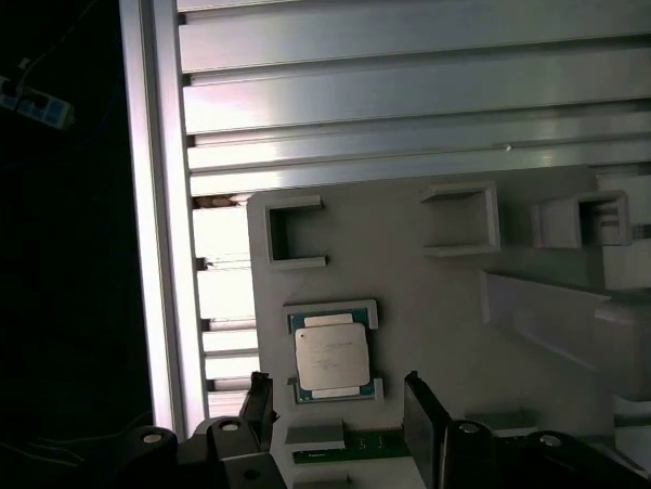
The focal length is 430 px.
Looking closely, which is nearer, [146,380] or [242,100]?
[242,100]

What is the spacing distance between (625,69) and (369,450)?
0.918 feet

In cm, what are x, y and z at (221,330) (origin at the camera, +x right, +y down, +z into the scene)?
(-6.8, 5.6, 27.8)

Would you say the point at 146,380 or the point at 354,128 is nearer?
the point at 354,128

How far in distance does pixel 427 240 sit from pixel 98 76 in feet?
3.771

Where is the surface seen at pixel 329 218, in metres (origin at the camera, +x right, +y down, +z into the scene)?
(0.003, -0.016, 0.270)

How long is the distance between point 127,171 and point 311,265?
102.7 cm

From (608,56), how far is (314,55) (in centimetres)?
18.3

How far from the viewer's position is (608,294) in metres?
0.150

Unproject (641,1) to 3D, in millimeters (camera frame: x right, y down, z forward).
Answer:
(195, -149, 268)

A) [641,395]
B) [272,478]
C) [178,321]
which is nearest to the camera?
[272,478]

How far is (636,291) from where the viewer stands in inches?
10.68

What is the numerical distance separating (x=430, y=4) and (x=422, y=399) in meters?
0.247

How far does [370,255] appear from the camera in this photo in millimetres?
269

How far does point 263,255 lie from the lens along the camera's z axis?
0.888 feet

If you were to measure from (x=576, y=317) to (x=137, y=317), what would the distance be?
111.8 centimetres

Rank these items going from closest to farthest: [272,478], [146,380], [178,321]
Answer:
[272,478]
[178,321]
[146,380]

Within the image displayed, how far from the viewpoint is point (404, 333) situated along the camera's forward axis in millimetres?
269

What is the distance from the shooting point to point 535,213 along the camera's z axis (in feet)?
0.870

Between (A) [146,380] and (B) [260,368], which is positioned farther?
(A) [146,380]

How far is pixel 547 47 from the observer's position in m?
0.270

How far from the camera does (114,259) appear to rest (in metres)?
1.099

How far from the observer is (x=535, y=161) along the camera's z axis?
0.272 meters
